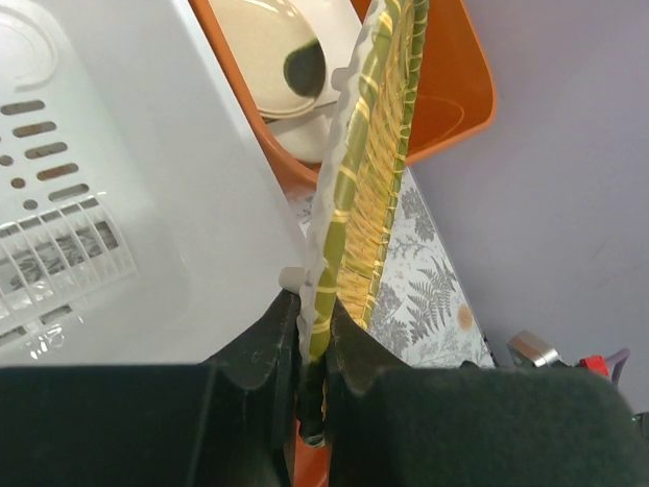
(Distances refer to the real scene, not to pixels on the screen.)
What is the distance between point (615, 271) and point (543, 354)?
0.957 feet

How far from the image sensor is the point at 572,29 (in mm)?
478

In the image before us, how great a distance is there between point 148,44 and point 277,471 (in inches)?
11.58

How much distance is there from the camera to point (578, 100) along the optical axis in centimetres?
50.3

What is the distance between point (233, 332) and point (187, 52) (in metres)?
0.205

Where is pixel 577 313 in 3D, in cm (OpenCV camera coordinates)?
(37.6, 10.4, 61.2)

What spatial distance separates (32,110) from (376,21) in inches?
12.72

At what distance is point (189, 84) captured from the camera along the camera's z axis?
27.0cm

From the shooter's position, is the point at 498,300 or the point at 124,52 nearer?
the point at 124,52

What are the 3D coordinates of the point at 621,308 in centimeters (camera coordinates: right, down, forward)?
(41.0, 8.9, 57.0)

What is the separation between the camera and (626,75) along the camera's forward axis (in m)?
0.465

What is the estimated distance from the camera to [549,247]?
0.598 m

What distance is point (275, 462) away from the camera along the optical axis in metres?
0.074

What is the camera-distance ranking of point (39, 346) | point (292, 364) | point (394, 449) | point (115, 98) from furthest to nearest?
point (115, 98), point (39, 346), point (292, 364), point (394, 449)

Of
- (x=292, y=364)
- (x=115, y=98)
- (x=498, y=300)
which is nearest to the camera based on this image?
(x=292, y=364)

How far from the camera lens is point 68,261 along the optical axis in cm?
30.8

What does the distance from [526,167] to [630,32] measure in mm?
182

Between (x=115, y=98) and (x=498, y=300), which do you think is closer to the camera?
(x=115, y=98)

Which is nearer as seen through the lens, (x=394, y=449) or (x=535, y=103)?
(x=394, y=449)

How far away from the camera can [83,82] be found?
0.340 m

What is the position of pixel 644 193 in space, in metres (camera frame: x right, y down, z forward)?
(0.386, -0.060, 0.499)

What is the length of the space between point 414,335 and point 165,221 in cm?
37.8

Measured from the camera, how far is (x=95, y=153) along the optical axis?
33.7 cm
